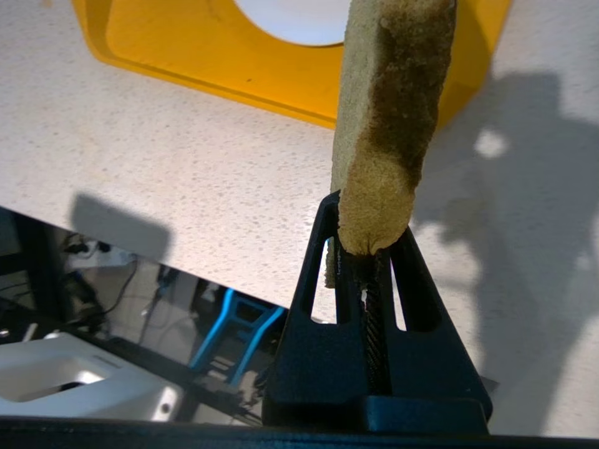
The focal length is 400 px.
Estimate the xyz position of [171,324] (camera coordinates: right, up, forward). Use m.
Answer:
(-0.468, -0.366, 1.487)

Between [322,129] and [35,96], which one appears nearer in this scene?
[322,129]

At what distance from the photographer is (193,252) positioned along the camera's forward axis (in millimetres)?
453

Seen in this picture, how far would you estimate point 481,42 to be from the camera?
0.34 meters

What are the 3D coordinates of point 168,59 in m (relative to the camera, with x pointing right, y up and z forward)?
(-0.141, 0.178, 0.439)

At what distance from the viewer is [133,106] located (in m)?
0.46

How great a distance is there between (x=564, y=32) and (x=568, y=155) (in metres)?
0.11

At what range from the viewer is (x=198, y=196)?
0.45 metres

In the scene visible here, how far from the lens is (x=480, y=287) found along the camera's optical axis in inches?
15.16

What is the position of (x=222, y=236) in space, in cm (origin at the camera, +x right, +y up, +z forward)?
(-8.4, -1.3, 44.3)

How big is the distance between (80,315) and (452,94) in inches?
65.29

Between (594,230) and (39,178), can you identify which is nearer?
(594,230)

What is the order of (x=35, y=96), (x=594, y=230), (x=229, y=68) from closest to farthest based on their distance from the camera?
(x=594, y=230) < (x=229, y=68) < (x=35, y=96)

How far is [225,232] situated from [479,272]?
10.47 inches

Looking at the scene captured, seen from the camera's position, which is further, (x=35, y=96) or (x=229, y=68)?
(x=35, y=96)

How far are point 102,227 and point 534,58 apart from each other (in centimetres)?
48.7

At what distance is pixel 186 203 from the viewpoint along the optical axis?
45.0 centimetres

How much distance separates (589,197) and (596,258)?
5.7 cm

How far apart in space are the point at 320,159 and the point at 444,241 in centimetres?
14.9

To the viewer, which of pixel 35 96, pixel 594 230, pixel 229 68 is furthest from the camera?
pixel 35 96

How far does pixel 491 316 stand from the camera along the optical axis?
0.39 metres

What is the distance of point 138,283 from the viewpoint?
1.53 metres

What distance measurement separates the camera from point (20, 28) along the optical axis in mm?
481
